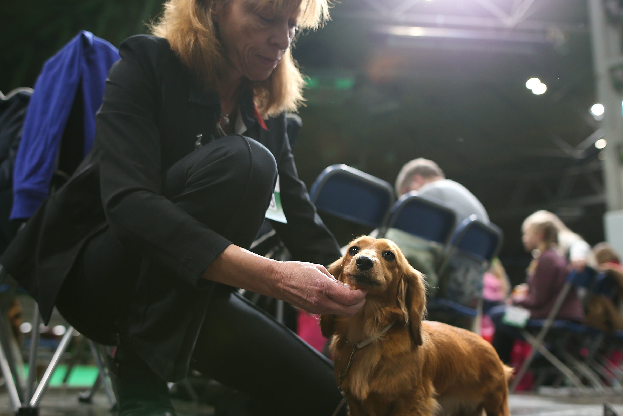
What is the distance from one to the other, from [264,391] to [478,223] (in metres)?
1.63

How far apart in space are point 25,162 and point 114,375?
0.65 metres

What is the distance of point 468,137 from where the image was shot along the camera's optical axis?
37.5ft

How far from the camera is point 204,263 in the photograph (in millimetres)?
946

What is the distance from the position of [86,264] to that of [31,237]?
18 cm

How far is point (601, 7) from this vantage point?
696 centimetres

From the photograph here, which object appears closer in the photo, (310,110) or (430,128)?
(310,110)

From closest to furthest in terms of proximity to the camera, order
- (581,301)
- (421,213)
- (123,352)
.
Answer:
(123,352), (421,213), (581,301)

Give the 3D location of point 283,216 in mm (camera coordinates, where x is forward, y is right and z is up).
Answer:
(1448, -72, -21)

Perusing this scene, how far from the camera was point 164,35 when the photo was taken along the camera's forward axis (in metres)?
1.38

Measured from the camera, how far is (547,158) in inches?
525

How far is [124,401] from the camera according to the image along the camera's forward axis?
1.32 meters

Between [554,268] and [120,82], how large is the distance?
415cm

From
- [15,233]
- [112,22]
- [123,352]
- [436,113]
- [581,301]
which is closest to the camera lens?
[123,352]

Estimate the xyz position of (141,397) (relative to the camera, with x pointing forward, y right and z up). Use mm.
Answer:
(1317, -388, -432)

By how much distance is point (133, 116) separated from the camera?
1.15m

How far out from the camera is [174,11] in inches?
54.6

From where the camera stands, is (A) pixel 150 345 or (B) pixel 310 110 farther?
(B) pixel 310 110

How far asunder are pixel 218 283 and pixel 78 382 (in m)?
5.01

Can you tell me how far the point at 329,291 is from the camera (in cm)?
88

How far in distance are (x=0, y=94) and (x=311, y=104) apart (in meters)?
2.73

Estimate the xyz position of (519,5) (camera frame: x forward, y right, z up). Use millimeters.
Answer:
(7971, 2856, 2782)

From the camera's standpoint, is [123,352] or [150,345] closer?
[150,345]
